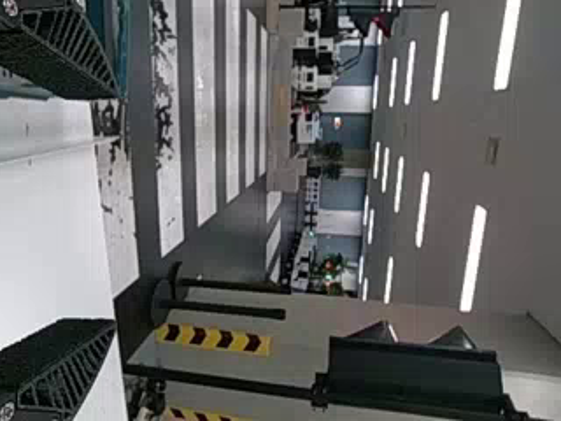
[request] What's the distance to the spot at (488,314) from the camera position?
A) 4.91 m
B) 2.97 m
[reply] B
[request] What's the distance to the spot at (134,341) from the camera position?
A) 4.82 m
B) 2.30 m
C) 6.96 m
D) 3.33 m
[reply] B
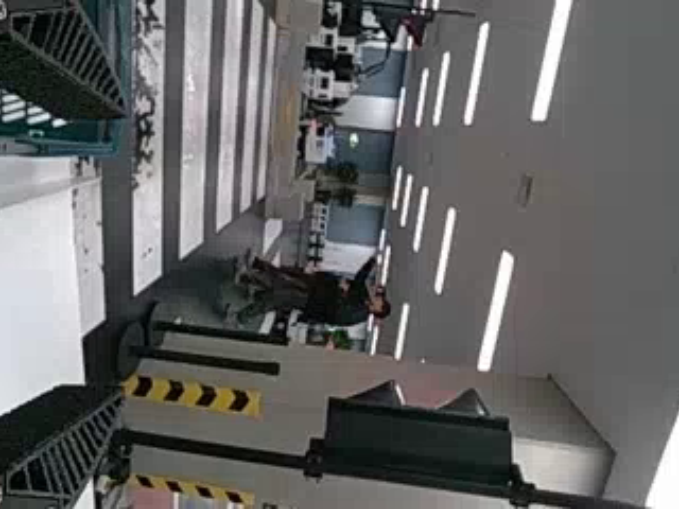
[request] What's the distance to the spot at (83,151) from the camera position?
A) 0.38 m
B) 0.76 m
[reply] A
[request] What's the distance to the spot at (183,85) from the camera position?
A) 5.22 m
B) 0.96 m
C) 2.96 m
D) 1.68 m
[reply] C
